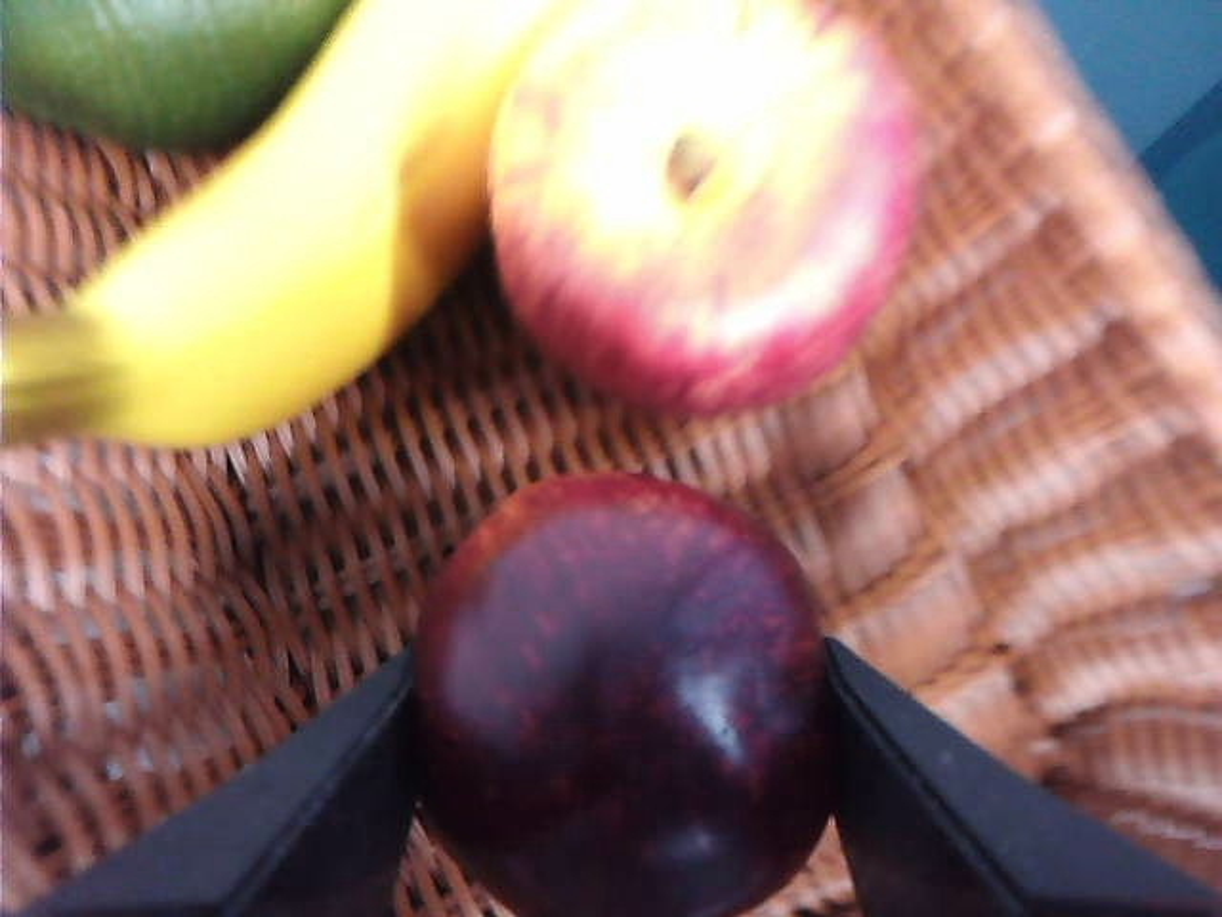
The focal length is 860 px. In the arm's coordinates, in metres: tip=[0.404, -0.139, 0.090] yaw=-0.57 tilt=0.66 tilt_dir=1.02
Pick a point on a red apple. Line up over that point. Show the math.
Red apple: pixel (697, 191)
Where the gripper would land: (632, 667)
Offset right in the image ≈ 0.010 m
Offset up in the image ≈ 0.067 m
Image right, in the arm's axes = (cos(yaw), sin(yaw)) = (cos(-0.57), sin(-0.57)) = (0.842, -0.540)
Image up, in the arm's axes = (-sin(yaw), cos(yaw)) = (0.540, 0.842)
Move = offset right * image right + offset up * image up = 0.010 * (0.842, -0.540) + 0.067 * (0.540, 0.842) = (0.045, 0.051) m
Goal = tip + move = (0.404, -0.139) + (0.045, 0.051) = (0.449, -0.088) m
Distance to move = sqrt(0.045^2 + 0.051^2) = 0.068 m
Lined up to begin with (within 0.02 m)? 0.068 >= 0.02, so no
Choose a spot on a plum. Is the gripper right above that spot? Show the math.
Plum: pixel (621, 698)
Where the gripper would land: (632, 667)
Offset right in the image ≈ -0.001 m
Offset up in the image ≈ -0.006 m
Image right, in the arm's axes = (cos(yaw), sin(yaw)) = (cos(-0.57), sin(-0.57)) = (0.842, -0.540)
Image up, in the arm's axes = (-sin(yaw), cos(yaw)) = (0.540, 0.842)
Move = offset right * image right + offset up * image up = -0.001 * (0.842, -0.540) + (-0.006) * (0.540, 0.842) = (-0.004, -0.005) m
Goal = tip + move = (0.404, -0.139) + (-0.004, -0.005) = (0.400, -0.144) m
Distance to move = sqrt((-0.004)^2 + (-0.005)^2) = 0.006 m
Lined up (within 0.02 m)? 0.006 < 0.02, so yes
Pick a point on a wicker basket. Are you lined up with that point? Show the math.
Wicker basket: pixel (993, 478)
Where the gripper would land: (632, 667)
Offset right in the image ≈ 0.067 m
Offset up in the image ≈ 0.036 m
Image right, in the arm's axes = (cos(yaw), sin(yaw)) = (cos(-0.57), sin(-0.57)) = (0.842, -0.540)
Image up, in the arm's axes = (-sin(yaw), cos(yaw)) = (0.540, 0.842)
Move = offset right * image right + offset up * image up = 0.067 * (0.842, -0.540) + 0.036 * (0.540, 0.842) = (0.076, -0.006) m
Goal = tip + move = (0.404, -0.139) + (0.076, -0.006) = (0.480, -0.145) m
Distance to move = sqrt(0.076^2 + (-0.006)^2) = 0.076 m
Lined up (within 0.02 m)? 0.076 >= 0.02, so no
